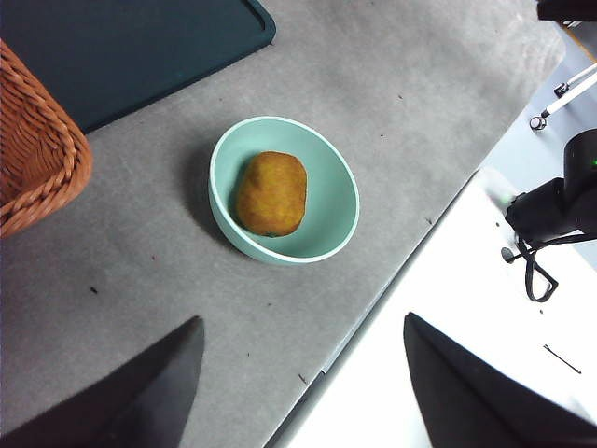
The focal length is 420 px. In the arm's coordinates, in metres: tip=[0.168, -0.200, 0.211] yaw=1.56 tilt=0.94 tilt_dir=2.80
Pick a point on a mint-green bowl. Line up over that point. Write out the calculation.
Mint-green bowl: at (332, 220)
Spot straight below the gripper: (190, 403)
Error right in the image ≈ 0.090 m
Error up in the image ≈ 0.137 m
Image right, in the arm's axes = (cos(yaw), sin(yaw)) = (cos(1.56), sin(1.56)) = (0.011, 1.000)
Image up, in the arm's axes = (-sin(yaw), cos(yaw)) = (-1.000, 0.011)
Move = error right × image right + error up × image up = 0.090 × (0.011, 1.000) + 0.137 × (-1.000, 0.011) = (-0.136, 0.092) m
Target = tip + move = (0.168, -0.200) + (-0.136, 0.092) = (0.032, -0.108) m
Distance to move = √((-0.136)² + 0.092²) = 0.164 m
Lined up to begin with (within 0.02 m)? 0.164 ≥ 0.02, so no
